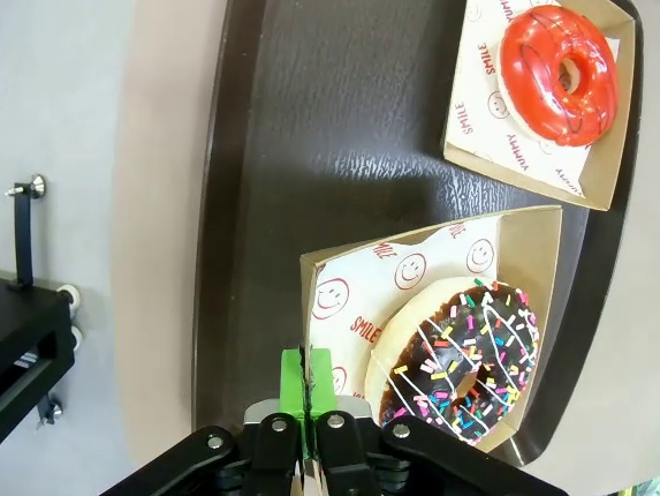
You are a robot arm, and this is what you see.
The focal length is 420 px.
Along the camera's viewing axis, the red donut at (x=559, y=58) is 0.205 metres out.
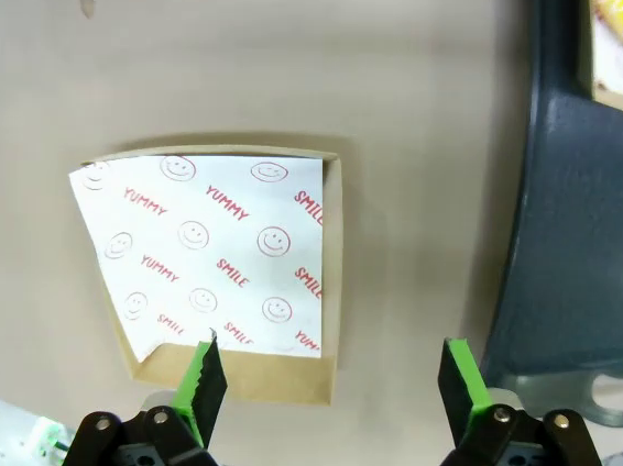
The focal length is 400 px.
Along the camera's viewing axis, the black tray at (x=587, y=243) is 0.187 metres out.
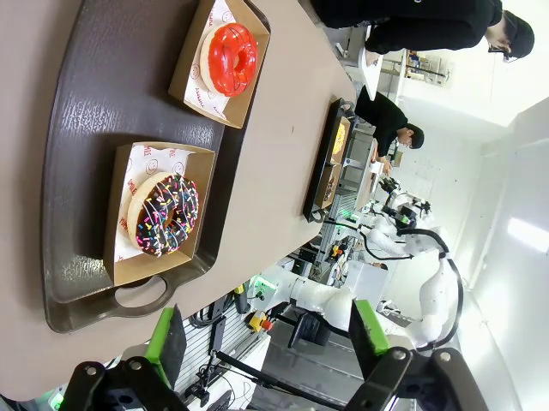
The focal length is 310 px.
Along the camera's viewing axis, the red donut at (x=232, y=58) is 0.327 metres out.
